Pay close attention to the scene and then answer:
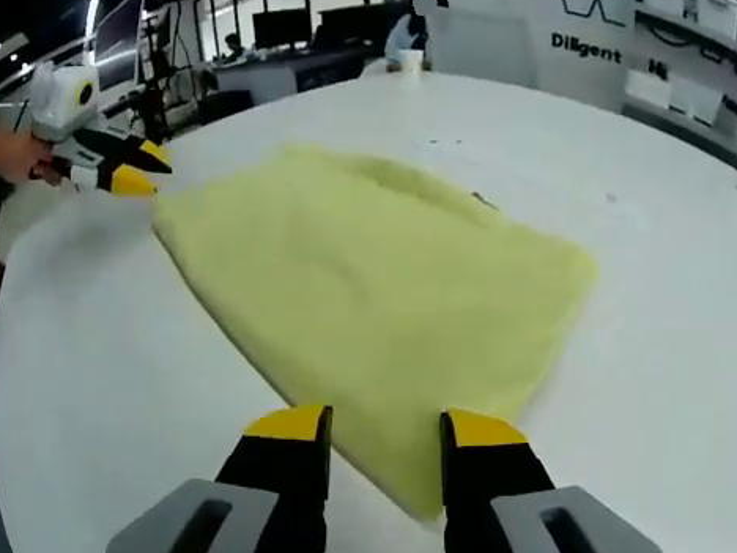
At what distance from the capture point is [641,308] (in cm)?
17.4

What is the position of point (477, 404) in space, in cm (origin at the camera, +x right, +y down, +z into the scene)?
(4.7, 5.6, 13.2)

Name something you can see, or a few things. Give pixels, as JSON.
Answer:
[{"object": "table", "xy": [707, 273]}]

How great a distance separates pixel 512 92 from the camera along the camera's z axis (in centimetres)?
67.9

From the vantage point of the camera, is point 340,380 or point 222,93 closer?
point 340,380

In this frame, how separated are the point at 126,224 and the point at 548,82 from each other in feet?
8.45

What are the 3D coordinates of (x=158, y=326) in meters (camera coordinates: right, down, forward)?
(-0.143, 0.036, 0.192)

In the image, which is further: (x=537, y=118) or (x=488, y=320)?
(x=537, y=118)

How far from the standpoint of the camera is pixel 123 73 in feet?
1.56

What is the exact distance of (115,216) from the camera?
323 millimetres

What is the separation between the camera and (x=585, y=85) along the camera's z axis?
65.95 inches

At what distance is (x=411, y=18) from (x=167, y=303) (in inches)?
80.86

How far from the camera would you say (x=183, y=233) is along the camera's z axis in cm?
25.4

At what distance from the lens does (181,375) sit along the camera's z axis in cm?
16.4

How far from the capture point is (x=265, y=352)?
16.7cm

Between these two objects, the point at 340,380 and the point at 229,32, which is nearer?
the point at 340,380

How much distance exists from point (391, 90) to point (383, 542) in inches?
30.62

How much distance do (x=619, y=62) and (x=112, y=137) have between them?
8.523 feet
